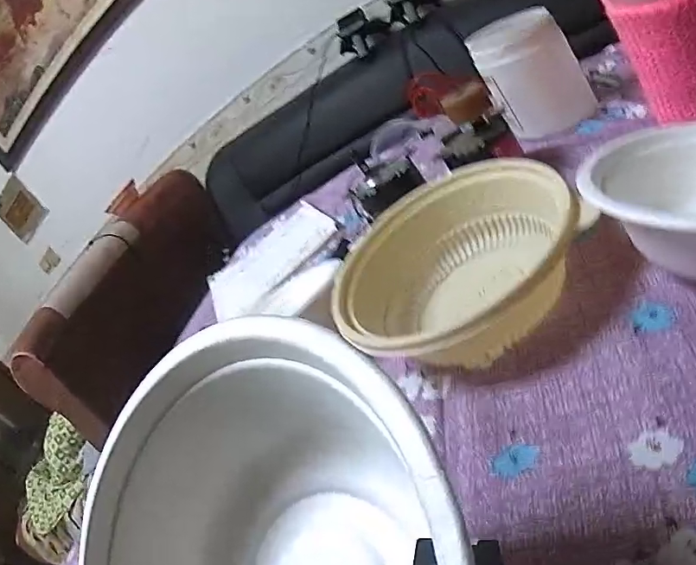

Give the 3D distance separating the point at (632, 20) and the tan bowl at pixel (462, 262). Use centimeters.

20.3 cm

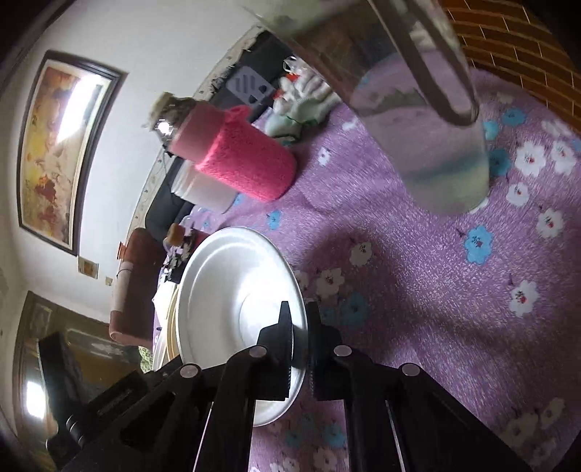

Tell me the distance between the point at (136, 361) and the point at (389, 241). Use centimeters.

372.1 cm

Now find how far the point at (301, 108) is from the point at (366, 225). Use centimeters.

20.6 cm

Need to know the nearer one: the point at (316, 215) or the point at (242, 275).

the point at (242, 275)

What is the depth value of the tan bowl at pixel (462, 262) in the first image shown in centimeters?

34.3 cm

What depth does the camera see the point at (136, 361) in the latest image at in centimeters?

240.2 cm

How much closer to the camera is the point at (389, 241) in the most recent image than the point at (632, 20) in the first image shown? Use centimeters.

13.2 cm

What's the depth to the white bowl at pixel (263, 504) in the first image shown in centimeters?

17.3 cm

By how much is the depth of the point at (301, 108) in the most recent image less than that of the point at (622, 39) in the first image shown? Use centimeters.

4.7 cm

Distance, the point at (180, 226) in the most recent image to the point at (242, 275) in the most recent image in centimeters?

20.4 cm

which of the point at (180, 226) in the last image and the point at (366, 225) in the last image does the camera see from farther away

the point at (180, 226) in the last image

